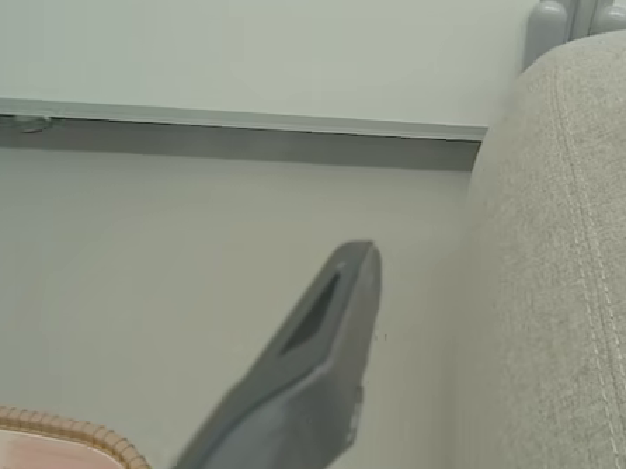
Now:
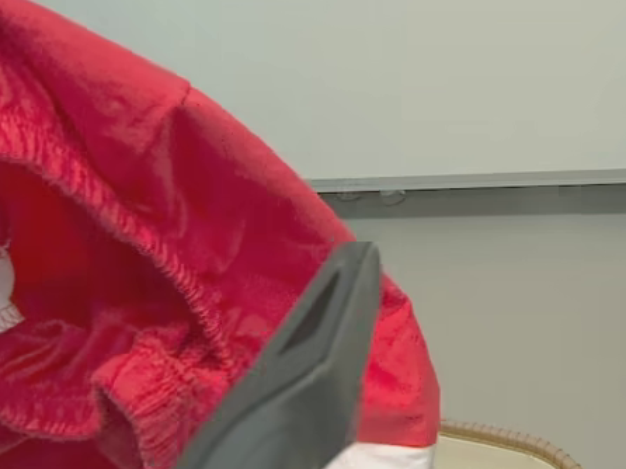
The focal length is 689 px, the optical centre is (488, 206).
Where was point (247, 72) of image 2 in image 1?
out of view
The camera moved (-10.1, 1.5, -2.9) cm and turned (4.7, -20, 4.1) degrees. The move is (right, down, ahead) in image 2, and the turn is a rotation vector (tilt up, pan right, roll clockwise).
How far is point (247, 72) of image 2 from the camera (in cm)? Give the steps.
Same point in image 1: out of view, so can't triangulate
Depth by eye ≈ 84.3 cm
